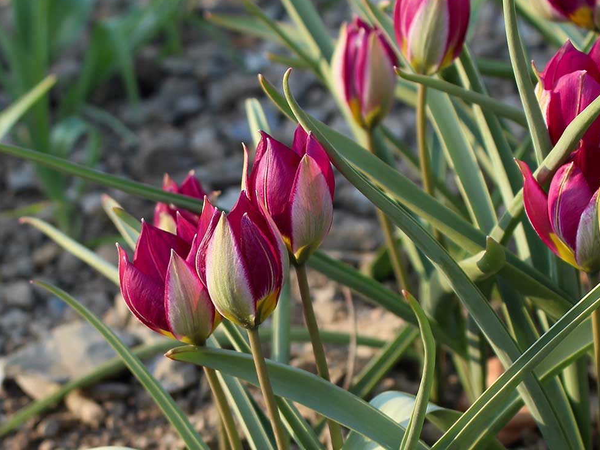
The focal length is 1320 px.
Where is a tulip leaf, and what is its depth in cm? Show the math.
Location: (468, 96)
Edge pixels: (395, 69), (525, 118)
Size in pixels = √((525 − 395)² + (118 − 69)²) = 139 px
Actual size ≈ 4.9 cm
Depth = focal length × actual size / size in pixels = 1320 × 4.9 / 139 = 46.5 cm
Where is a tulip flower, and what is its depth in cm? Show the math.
Location: (294, 189)
Edge pixels: (269, 135), (310, 254)
Size in pixels = √((310 − 269)² + (254 − 135)²) = 126 px
Actual size ≈ 3.9 cm
Depth = focal length × actual size / size in pixels = 1320 × 3.9 / 126 = 40.9 cm
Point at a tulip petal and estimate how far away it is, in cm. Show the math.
Location: (227, 275)
Edge pixels: (220, 216), (241, 325)
Size in pixels = √((241 − 220)² + (325 − 216)²) = 111 px
Actual size ≈ 3.3 cm
Depth = focal length × actual size / size in pixels = 1320 × 3.3 / 111 = 39.2 cm
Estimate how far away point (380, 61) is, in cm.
53.5
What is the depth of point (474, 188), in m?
0.519
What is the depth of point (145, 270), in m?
0.414
